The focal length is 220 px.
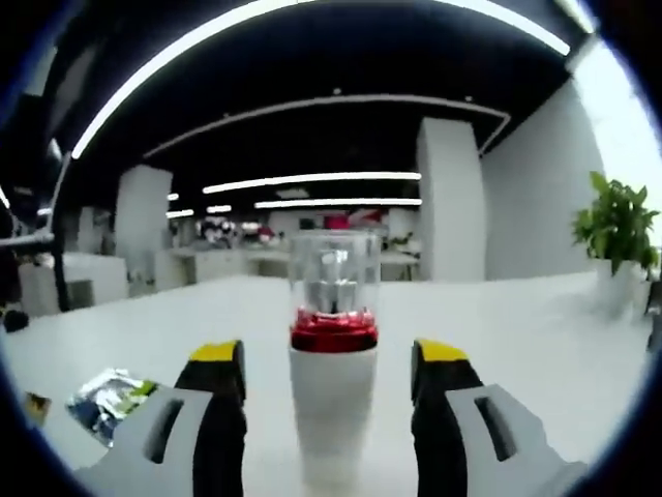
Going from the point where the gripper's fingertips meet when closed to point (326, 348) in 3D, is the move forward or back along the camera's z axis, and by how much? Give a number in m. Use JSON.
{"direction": "back", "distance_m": 0.042}

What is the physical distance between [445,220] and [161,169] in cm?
528.7

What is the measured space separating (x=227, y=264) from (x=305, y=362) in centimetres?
279.4

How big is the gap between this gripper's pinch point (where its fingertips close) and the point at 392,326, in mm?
302

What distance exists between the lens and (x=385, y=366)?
0.822 feet

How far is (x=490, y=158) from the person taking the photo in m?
2.778

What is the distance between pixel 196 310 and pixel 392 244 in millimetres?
4727

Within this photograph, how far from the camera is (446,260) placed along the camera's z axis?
2284mm

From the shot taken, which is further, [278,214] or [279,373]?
[278,214]

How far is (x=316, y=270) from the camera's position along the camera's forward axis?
0.092m

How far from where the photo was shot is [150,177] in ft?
10.833

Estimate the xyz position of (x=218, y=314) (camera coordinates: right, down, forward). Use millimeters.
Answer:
(-248, 151, 434)

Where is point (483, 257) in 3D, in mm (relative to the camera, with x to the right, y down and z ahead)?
(1848, 121, 2166)

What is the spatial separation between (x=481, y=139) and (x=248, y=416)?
3.950m

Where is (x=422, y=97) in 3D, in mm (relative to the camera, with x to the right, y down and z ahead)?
(1085, -1737, 1958)

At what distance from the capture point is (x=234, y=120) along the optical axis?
2527 mm

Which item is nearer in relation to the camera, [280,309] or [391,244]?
[280,309]

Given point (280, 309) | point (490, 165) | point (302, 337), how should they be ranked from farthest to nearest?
point (490, 165)
point (280, 309)
point (302, 337)

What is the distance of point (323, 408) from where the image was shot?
86mm

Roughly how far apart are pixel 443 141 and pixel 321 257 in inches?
114.60

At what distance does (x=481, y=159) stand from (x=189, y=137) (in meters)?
5.130

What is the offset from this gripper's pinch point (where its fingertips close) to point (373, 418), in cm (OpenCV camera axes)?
(3.0, 10.2, 2.6)

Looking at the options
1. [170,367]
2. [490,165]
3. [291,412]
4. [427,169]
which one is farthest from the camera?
[490,165]

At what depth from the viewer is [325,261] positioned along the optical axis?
0.301 feet

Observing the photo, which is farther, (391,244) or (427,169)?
(391,244)

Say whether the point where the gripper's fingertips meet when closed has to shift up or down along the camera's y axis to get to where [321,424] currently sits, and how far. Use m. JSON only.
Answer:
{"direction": "down", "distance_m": 0.034}

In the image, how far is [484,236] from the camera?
2.160 m
